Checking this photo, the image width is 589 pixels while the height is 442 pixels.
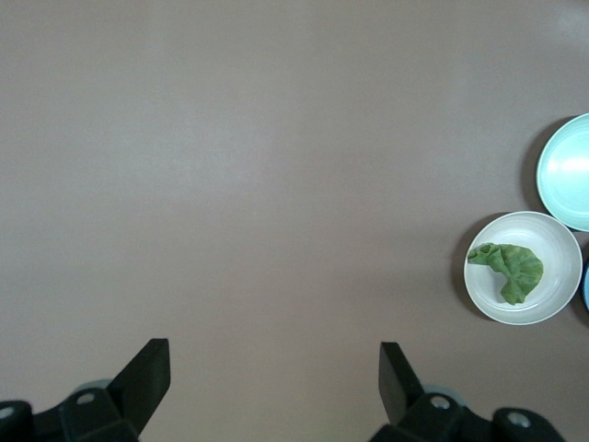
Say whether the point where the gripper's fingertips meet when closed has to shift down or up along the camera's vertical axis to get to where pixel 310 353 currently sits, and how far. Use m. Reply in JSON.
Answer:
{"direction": "down", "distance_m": 0.175}

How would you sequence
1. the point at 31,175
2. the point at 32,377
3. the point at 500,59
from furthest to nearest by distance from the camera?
the point at 32,377 → the point at 31,175 → the point at 500,59

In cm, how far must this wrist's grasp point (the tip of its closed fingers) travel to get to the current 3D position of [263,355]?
53.4

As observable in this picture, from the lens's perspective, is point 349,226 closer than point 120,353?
Yes

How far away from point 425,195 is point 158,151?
476 millimetres

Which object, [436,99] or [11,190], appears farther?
[11,190]

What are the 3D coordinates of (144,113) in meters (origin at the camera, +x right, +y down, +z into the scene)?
(-0.269, -0.195, 0.622)

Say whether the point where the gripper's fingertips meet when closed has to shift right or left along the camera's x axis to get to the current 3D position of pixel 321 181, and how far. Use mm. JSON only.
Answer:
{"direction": "right", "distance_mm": 53}

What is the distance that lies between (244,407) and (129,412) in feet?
2.06

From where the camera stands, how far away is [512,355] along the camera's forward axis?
0.65 m

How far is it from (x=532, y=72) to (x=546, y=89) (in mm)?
38

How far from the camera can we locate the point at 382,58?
59.9 cm

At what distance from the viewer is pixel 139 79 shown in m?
0.62

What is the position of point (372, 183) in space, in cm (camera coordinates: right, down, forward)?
(13.0, -7.2, 62.2)

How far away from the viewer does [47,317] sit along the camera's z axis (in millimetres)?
670

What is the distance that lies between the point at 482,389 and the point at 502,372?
47 millimetres

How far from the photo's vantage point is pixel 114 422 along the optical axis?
92mm

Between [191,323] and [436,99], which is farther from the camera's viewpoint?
[191,323]

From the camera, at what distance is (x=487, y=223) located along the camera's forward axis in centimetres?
62.3

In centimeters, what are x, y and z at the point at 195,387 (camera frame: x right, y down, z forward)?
(-19.4, 30.9, 67.5)

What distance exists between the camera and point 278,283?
64.8 centimetres

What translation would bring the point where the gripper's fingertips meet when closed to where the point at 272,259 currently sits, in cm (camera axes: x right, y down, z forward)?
(-3.4, -0.1, 47.8)

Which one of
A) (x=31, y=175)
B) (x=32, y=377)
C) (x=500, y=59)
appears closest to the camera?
(x=500, y=59)

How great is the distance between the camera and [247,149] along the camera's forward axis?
2.045 ft

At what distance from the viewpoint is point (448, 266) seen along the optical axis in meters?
0.63

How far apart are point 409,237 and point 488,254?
13.5cm

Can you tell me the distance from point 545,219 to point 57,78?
877mm
